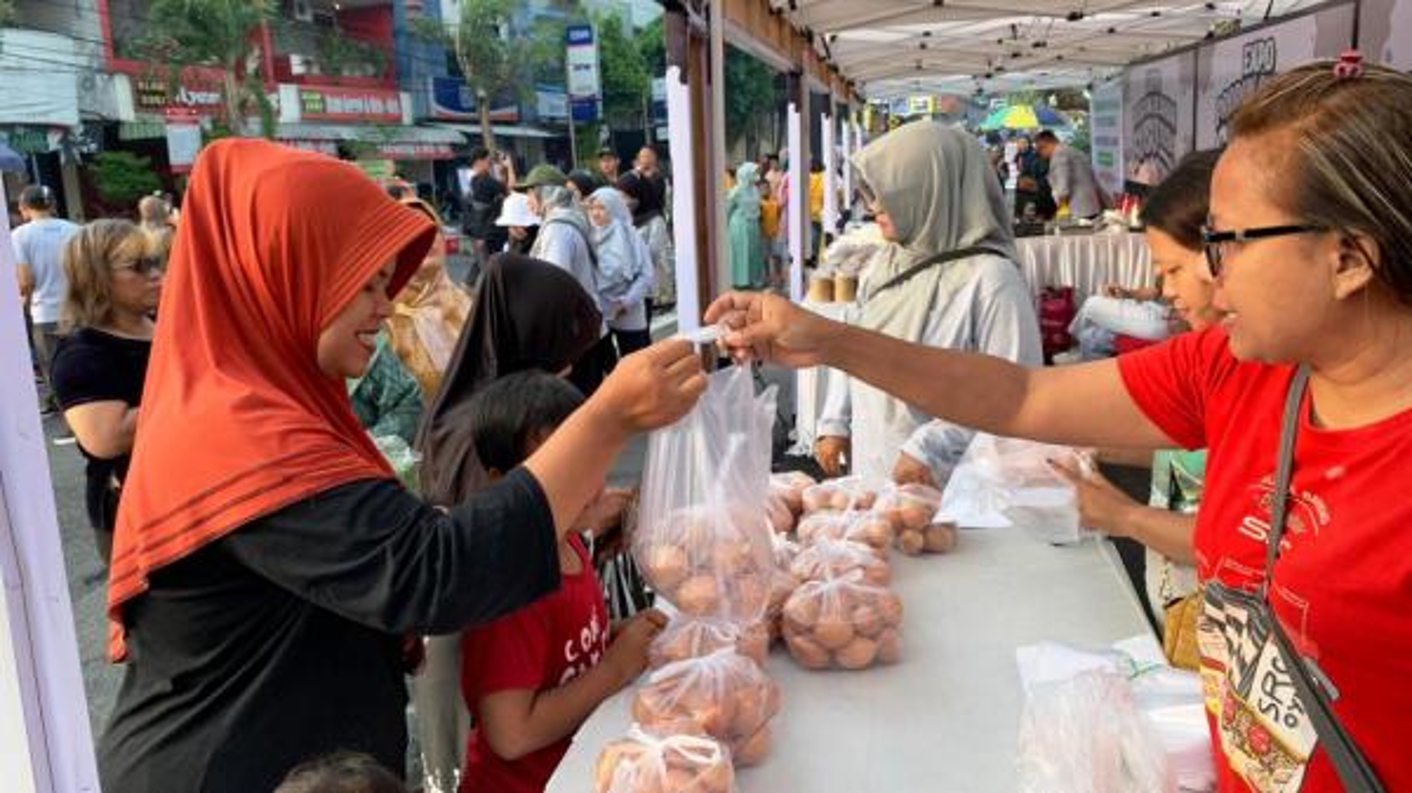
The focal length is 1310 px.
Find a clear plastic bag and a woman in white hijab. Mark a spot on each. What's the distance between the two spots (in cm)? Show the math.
Clear plastic bag: pixel (711, 504), depth: about 143.4 cm
Woman in white hijab: pixel (928, 297), depth: about 220.2 cm
Difference in the image plane: about 46.4 cm
Depth difference = 220.2 - 143.4 = 76.8 cm
Straight-line distance = sqrt(difference in the image plane^2 + depth difference^2) = sqrt(46.4^2 + 76.8^2) = 89.7 cm
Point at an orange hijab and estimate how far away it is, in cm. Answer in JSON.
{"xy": [250, 351], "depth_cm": 126.7}
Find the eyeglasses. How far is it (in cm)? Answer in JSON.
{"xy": [1243, 236], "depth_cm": 108.4}
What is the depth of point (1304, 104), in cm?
105.9
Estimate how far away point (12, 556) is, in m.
1.330
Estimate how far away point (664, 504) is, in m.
1.449
